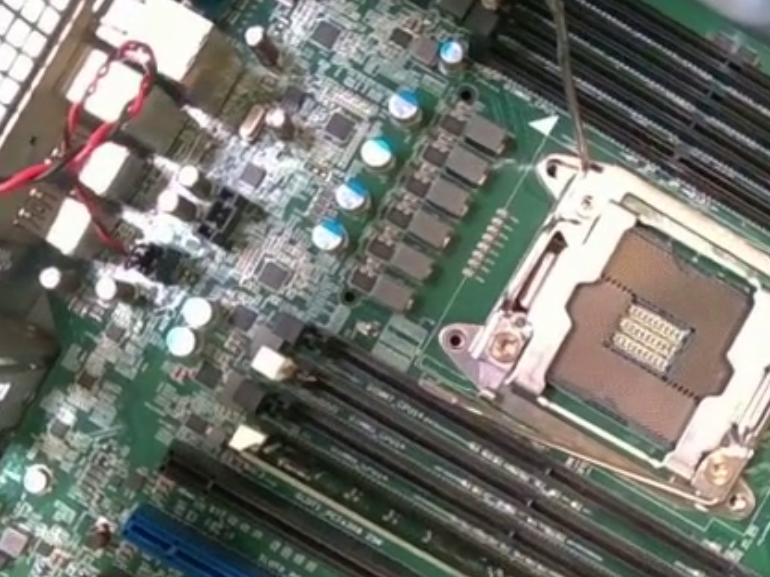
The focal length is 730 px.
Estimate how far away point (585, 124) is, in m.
0.21
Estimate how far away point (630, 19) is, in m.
0.20
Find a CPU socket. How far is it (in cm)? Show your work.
Location: (646, 341)
Endpoints: (576, 456), (711, 220)
Size in pixels = sqrt((711 - 576)^2 + (456 - 220)^2) = 272 px
Physical size: about 7.8 cm
Depth = focal length * physical size / size in pixels = 730 * 7.8 / 272 = 20.9 cm
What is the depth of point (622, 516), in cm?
20.5
